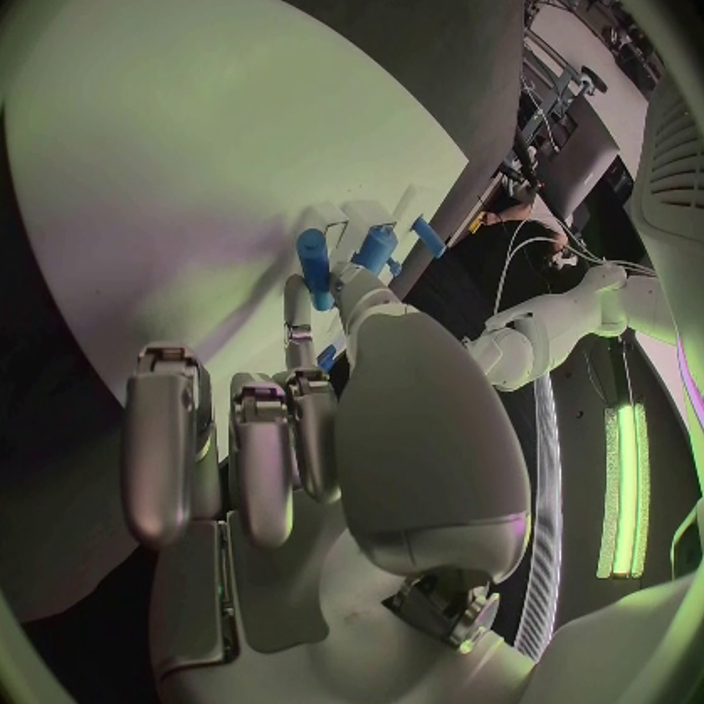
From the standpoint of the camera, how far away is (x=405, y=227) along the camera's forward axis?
0.221 metres

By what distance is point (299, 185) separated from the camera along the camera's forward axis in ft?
0.285

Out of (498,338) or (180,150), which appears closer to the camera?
(180,150)

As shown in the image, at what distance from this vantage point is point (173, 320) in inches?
3.04

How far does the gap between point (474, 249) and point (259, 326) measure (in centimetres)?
258.4

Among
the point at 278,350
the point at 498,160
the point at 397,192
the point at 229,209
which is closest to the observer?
the point at 229,209

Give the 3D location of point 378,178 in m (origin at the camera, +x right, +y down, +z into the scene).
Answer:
(0.018, -0.090, 0.129)

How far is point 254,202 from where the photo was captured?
75 mm

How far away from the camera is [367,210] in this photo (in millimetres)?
130

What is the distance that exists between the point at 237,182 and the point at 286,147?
21 millimetres

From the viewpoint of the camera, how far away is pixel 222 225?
70mm

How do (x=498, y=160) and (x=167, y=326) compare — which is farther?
(x=498, y=160)

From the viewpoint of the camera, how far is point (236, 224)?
0.075 m

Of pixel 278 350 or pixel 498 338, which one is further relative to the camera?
pixel 498 338

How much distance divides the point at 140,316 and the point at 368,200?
0.459 feet

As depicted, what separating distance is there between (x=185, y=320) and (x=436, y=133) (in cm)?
19.3

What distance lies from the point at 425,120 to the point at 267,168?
115 mm

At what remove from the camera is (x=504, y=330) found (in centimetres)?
32.0

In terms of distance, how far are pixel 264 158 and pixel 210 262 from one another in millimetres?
39

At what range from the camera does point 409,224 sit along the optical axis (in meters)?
0.221

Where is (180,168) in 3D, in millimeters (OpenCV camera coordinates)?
(-48, -42, 44)

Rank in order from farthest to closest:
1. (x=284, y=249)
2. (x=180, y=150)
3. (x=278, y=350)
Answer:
(x=278, y=350) → (x=284, y=249) → (x=180, y=150)

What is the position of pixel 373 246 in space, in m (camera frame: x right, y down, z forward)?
(0.014, -0.053, 0.134)
